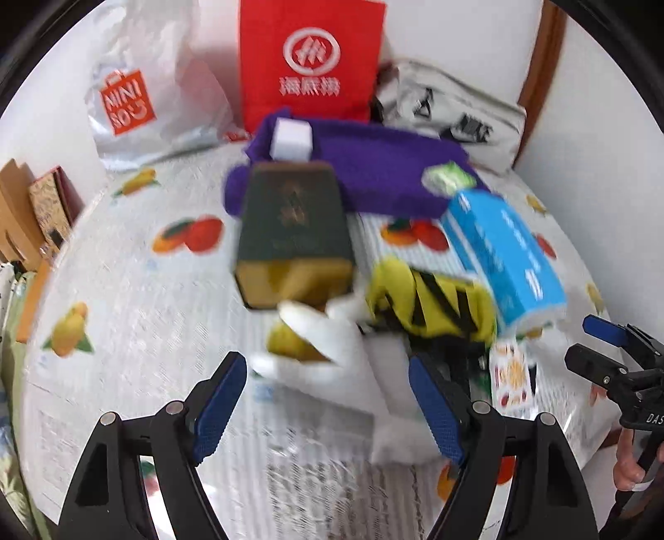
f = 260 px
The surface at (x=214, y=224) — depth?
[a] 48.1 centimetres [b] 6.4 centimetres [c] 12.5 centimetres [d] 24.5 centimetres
d
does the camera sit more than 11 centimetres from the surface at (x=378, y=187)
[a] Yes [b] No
a
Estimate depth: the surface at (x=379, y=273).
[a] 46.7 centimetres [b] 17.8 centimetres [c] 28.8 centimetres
b
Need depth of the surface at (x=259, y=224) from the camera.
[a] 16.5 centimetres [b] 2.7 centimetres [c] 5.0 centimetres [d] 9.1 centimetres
a
